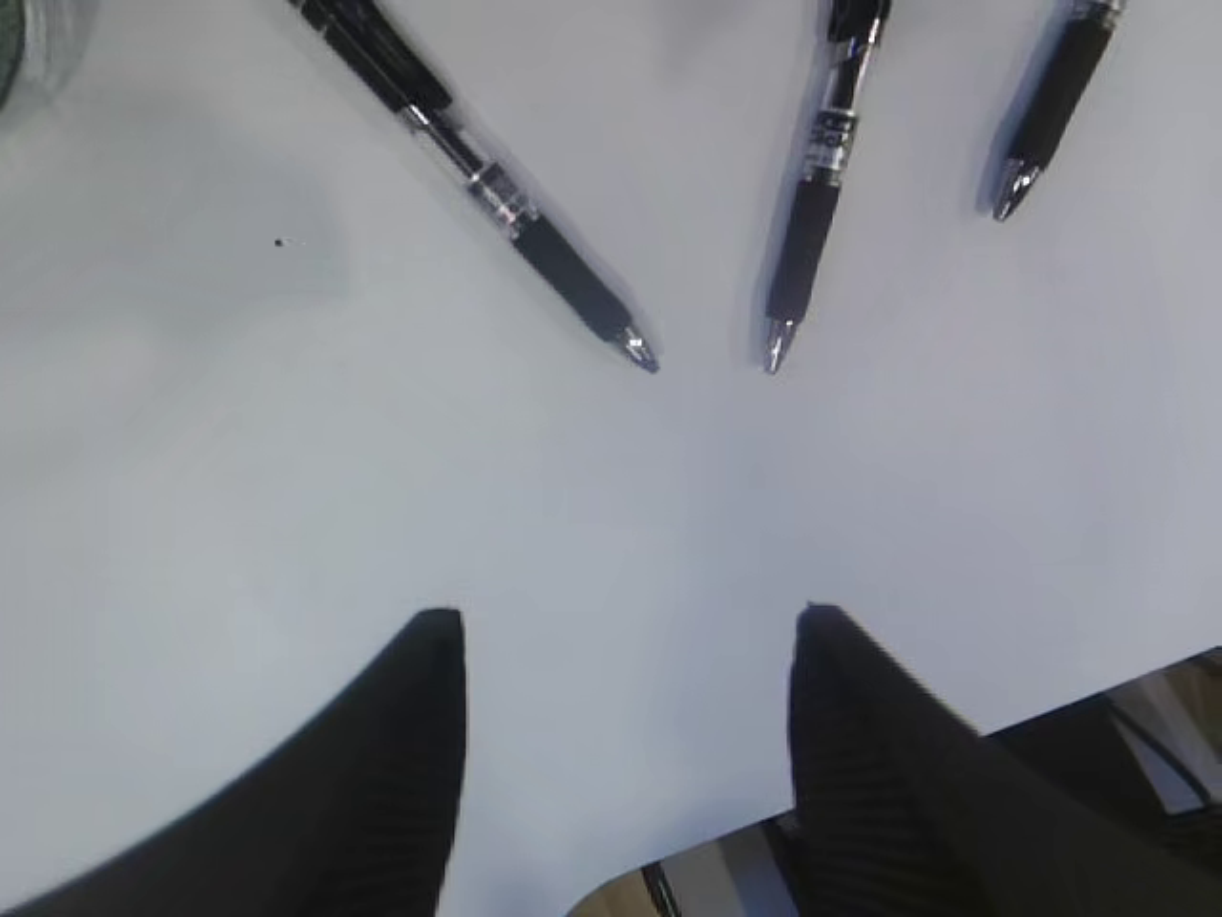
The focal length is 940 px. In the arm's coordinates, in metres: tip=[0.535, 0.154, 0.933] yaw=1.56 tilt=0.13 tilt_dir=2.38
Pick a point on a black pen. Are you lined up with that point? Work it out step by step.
Black pen: pixel (371, 33)
Spot straight below the gripper: (576, 387)
Error right in the picture ~ -0.051 m
Error up in the picture ~ 0.092 m
Picture right, in the arm's axes = (cos(yaw), sin(yaw)) = (cos(1.56), sin(1.56)) = (0.011, 1.000)
Picture up, in the arm's axes = (-sin(yaw), cos(yaw)) = (-1.000, 0.011)
Move = error right * picture right + error up * picture up = -0.051 * (0.011, 1.000) + 0.092 * (-1.000, 0.011) = (-0.093, -0.050) m
New position = tip + move = (0.535, 0.154) + (-0.093, -0.050) = (0.442, 0.104) m
Distance to move = sqrt((-0.093)**2 + (-0.050)**2) = 0.106 m
Lined up (within 0.02 m)? 0.106 >= 0.02, so no
